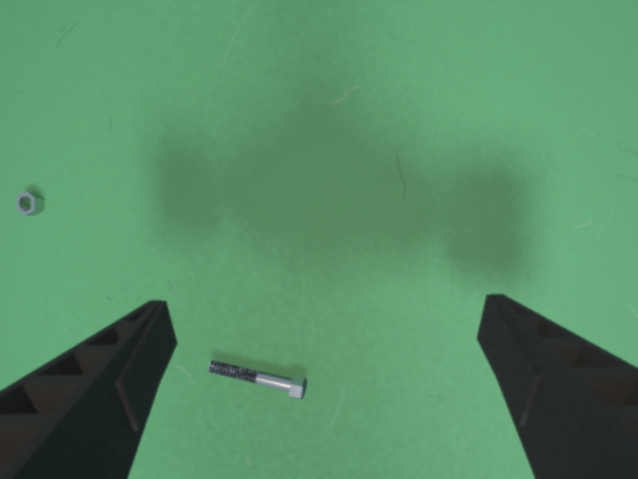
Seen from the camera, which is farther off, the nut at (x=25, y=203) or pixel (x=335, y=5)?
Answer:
The nut at (x=25, y=203)
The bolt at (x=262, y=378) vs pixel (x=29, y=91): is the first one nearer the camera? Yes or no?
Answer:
Yes
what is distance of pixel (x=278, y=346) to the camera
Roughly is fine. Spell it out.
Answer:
Six inches
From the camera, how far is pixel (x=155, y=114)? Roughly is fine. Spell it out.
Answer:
Six inches
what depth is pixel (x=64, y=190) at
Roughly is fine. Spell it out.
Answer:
Seven inches
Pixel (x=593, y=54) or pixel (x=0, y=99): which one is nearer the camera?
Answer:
Pixel (x=593, y=54)
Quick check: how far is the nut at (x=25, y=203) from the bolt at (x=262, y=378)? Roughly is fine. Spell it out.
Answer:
Five inches
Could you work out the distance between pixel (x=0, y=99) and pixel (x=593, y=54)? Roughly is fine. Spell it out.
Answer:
Ten inches
